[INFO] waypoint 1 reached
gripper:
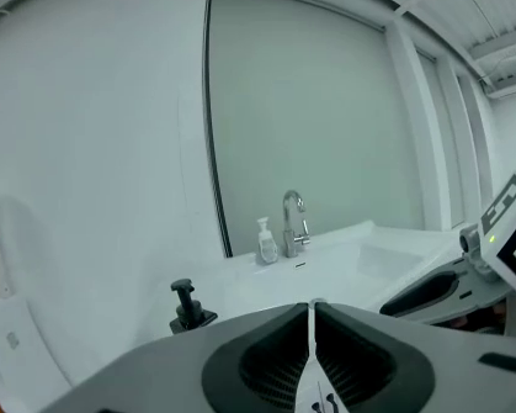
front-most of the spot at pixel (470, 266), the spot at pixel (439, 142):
The spot at pixel (470, 266)
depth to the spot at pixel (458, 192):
133.4 centimetres
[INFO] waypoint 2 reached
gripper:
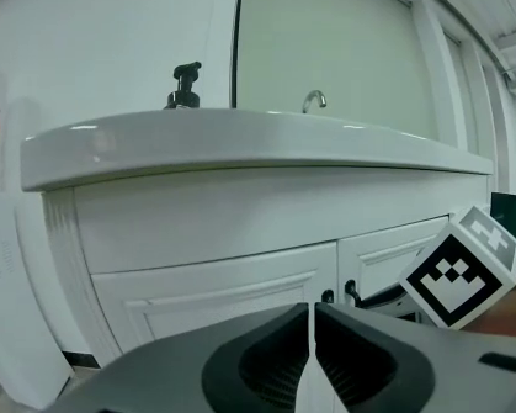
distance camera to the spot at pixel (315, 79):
83.9 centimetres
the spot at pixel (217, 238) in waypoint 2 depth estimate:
19.1 centimetres
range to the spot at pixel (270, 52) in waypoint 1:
93.7 centimetres
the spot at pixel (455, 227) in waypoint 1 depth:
127.2 centimetres
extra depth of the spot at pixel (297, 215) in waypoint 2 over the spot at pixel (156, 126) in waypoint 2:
5.5 centimetres
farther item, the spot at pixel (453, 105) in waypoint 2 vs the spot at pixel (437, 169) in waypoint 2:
The spot at pixel (453, 105) in waypoint 2
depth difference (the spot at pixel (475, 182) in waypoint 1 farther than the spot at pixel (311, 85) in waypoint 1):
21.1 centimetres
